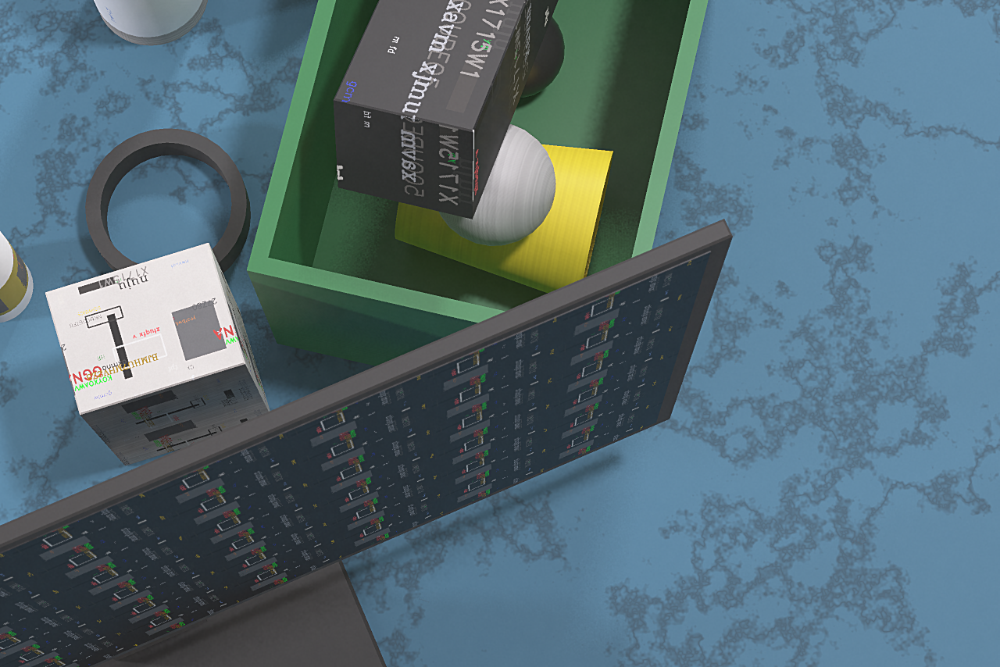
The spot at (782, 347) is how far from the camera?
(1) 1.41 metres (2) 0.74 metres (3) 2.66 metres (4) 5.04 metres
(1)
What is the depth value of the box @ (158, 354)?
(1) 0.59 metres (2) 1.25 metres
(2)
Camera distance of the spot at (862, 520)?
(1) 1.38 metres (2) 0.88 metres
(1)
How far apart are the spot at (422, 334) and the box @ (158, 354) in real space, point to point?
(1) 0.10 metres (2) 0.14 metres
(2)
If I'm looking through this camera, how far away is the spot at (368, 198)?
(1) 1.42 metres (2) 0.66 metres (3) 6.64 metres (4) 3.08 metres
(1)
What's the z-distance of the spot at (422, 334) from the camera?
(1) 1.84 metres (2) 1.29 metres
(2)
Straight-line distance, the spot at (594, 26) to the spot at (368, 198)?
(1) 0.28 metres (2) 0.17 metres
(2)
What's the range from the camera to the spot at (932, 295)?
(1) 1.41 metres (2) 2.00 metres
(1)
